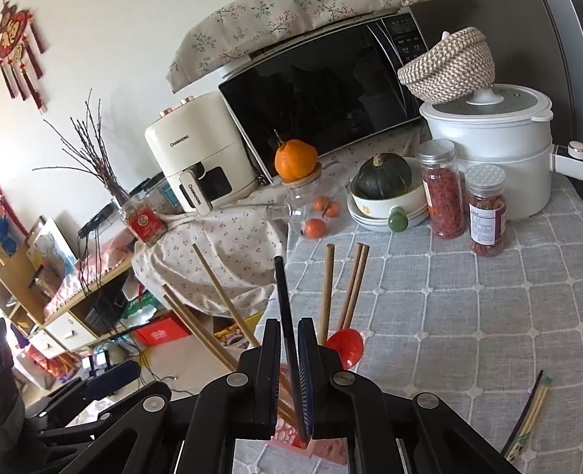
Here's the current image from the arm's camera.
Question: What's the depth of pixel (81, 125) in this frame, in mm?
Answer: 713 mm

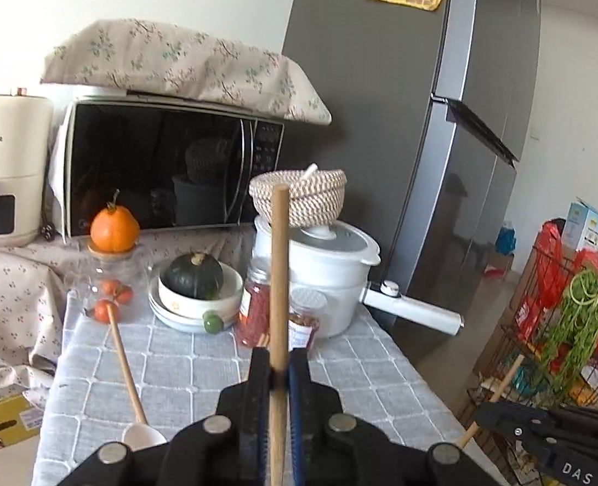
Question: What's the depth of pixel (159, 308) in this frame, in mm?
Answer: 511 mm

